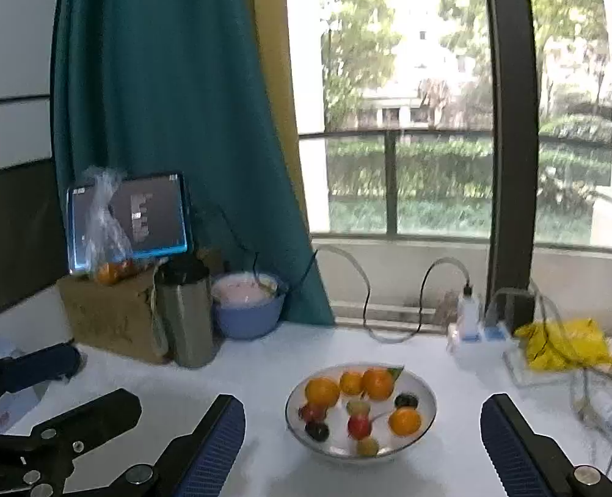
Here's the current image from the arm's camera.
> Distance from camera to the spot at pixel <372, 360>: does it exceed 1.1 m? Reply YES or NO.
NO
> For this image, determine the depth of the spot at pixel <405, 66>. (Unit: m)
about 1.347 m
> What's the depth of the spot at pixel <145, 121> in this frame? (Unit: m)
about 0.684 m
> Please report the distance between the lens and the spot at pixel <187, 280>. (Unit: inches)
about 20.3 in
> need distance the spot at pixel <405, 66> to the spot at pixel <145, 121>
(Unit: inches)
about 42.4 in
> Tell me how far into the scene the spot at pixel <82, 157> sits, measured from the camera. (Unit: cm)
about 66.0 cm
